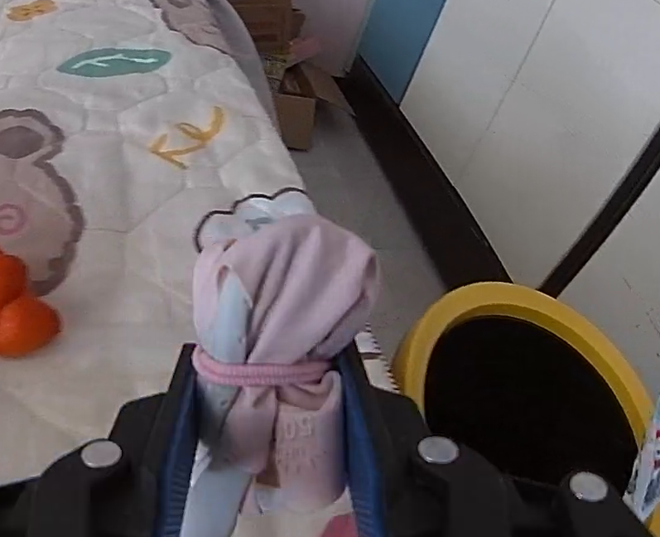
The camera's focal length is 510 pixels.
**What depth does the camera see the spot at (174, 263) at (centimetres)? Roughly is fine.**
28cm or so.

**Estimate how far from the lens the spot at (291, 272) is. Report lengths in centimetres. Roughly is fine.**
The depth is 10cm.

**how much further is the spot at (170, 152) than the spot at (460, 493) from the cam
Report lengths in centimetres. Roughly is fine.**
Something like 27cm.

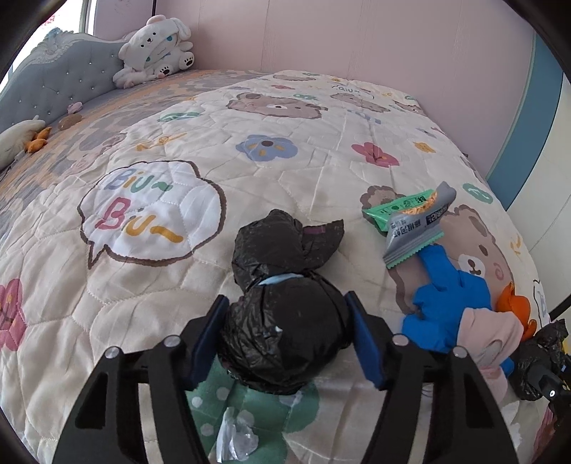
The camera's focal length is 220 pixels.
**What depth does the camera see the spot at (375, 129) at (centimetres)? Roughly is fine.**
42cm or so.

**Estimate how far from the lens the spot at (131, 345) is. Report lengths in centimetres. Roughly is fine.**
The depth is 10cm.

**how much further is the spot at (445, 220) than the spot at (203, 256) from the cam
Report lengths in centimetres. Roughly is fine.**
Something like 6cm.

